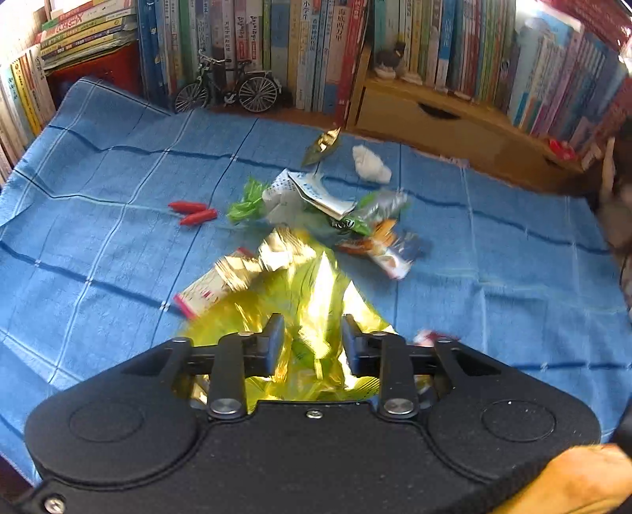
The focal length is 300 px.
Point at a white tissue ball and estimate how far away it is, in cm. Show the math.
Pixel: (369, 164)
Endpoints: (358, 175), (380, 157)
Apparent span = √((380 − 358)² + (175 − 157)²) = 28 px
Actual span ≈ 3.6 cm
Distance from the camera = focal length × actual span ÷ apparent span = 300 × 3.6 ÷ 28 = 38.6 cm
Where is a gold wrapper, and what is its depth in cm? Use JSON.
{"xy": [322, 146], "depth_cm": 36.1}
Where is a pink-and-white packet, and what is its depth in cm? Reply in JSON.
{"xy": [205, 293], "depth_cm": 25.8}
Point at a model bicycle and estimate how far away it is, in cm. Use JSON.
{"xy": [225, 89], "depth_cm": 41.4}
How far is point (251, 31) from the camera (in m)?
0.35
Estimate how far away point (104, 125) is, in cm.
36.4
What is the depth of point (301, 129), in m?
0.41
